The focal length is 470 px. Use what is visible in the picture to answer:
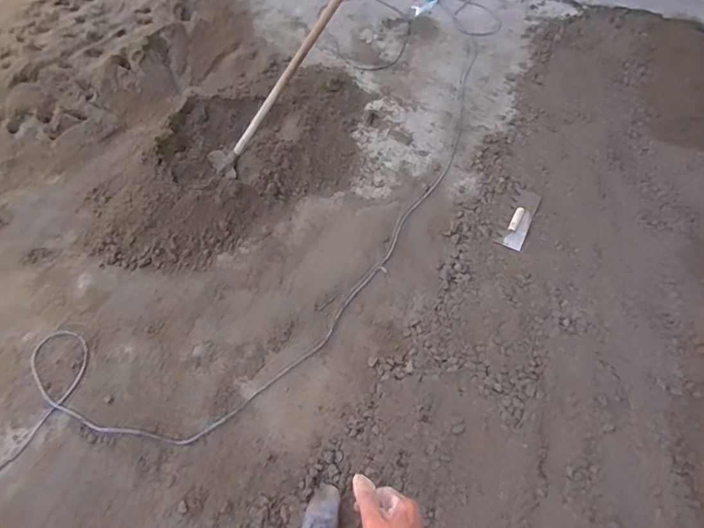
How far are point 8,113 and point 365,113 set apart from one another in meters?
1.535

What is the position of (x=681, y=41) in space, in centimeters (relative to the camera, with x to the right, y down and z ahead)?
(158.8, -107.4, 228.1)

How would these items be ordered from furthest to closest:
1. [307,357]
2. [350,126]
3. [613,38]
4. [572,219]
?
[613,38] → [350,126] → [572,219] → [307,357]

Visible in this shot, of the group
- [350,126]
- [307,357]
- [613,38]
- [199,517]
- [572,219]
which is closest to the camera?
[199,517]

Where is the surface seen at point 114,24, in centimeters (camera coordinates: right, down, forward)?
(-114.8, -115.6, 228.1)

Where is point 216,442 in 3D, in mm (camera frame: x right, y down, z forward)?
(-417, 547, 1450)

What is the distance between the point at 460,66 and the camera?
2.314 meters

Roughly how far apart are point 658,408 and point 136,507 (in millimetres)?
1572

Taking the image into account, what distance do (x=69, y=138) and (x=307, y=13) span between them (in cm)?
136.4

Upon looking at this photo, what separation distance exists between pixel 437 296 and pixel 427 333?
0.507ft

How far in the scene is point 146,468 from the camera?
1409 millimetres

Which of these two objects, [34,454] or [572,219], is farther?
[572,219]

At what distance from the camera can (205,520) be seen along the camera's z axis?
1.344 m

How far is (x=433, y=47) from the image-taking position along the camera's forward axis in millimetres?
2383

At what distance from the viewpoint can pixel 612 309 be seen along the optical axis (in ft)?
5.329

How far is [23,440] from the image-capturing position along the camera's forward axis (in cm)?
145.1

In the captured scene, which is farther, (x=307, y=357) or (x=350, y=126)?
(x=350, y=126)

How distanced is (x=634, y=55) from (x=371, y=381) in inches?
79.65

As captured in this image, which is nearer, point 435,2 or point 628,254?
point 628,254

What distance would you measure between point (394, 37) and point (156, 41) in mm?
1164

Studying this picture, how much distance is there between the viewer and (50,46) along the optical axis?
6.961ft

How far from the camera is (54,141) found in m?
1.988

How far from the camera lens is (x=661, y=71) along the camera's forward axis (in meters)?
2.174
